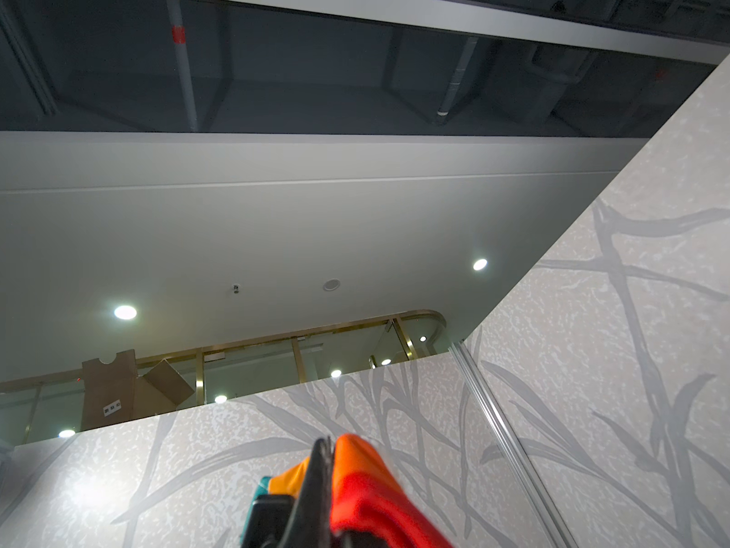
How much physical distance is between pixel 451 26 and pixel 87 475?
1781 mm

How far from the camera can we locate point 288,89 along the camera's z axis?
2.058 meters

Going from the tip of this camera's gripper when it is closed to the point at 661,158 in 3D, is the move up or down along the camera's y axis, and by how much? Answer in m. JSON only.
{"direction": "up", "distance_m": 0.202}

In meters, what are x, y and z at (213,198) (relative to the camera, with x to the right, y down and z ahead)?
(-0.772, -0.354, 1.480)

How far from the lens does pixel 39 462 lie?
0.508 metres

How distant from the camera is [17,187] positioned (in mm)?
1115

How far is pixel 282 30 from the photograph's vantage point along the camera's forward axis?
1.906 metres

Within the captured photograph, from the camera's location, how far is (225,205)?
153.4 centimetres

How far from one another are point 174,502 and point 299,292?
1794mm

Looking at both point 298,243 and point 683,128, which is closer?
point 683,128

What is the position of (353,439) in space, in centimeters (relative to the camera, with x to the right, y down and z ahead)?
(-0.4, 4.4, 8.7)

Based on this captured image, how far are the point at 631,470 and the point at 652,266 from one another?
32.3 centimetres

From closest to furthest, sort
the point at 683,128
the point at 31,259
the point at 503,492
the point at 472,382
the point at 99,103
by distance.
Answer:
the point at 683,128, the point at 503,492, the point at 472,382, the point at 31,259, the point at 99,103

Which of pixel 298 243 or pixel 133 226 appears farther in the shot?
pixel 298 243

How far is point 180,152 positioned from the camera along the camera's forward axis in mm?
1270

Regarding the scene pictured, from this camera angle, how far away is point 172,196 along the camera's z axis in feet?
4.573

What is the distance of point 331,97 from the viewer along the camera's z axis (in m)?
2.133

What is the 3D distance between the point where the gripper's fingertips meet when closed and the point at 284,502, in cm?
3.3

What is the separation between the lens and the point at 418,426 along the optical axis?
0.753 metres

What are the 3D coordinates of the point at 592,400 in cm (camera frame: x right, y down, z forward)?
(41.1, 21.6, 61.3)

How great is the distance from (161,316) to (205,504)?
177.6 cm

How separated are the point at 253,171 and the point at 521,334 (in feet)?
4.277

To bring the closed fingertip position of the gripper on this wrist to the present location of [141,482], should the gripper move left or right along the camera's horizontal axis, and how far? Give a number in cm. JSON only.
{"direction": "left", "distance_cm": 41.7}

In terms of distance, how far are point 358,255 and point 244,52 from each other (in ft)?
4.708

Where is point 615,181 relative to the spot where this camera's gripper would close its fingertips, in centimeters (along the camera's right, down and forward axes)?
(40.3, -18.7, 44.5)

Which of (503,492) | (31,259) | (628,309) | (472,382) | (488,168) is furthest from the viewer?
(488,168)

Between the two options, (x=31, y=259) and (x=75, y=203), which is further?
(x=31, y=259)
